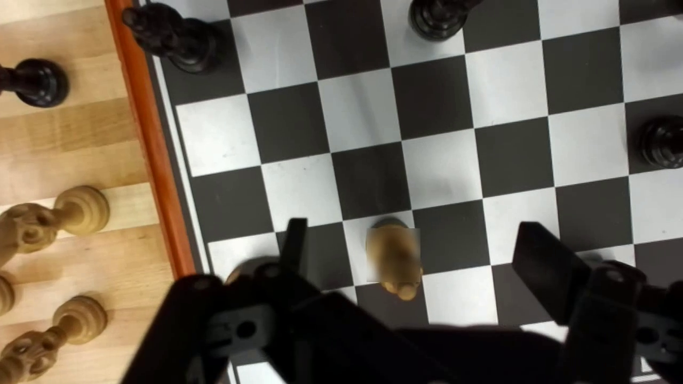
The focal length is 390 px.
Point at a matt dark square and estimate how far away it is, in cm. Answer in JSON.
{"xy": [582, 56], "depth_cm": 20.6}
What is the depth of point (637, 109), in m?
0.21
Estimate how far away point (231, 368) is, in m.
0.25
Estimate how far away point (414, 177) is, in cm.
22.0
